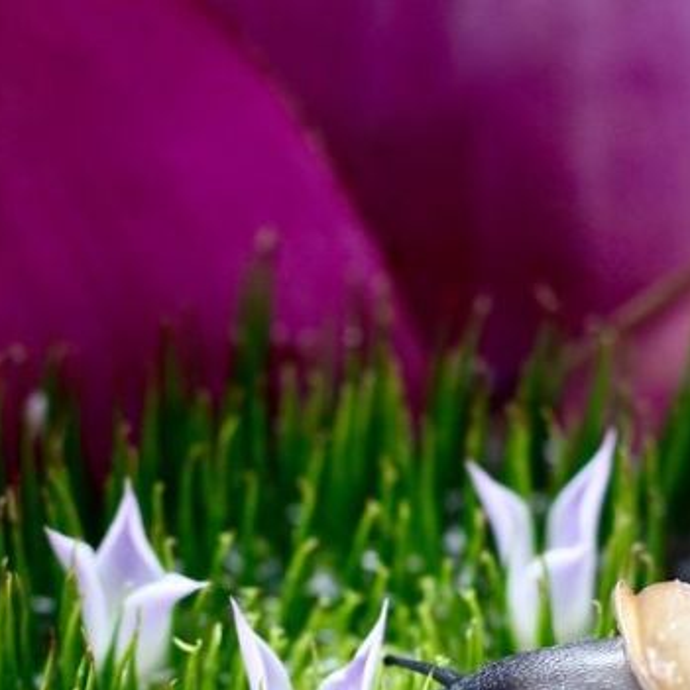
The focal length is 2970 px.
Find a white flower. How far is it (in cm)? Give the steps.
Pixel: (557, 555)
Edges: (537, 645), (610, 431)
Span in pixels = sqrt((610 - 537)^2 + (645 - 431)^2) = 226 px
Real span: about 1.1 cm
Depth = focal length * real span / span in pixels = 2970 * 1.1 / 226 = 14.5 cm
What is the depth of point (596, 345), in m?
0.155
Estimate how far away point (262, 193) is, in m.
0.152
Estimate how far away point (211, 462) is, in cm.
15.3
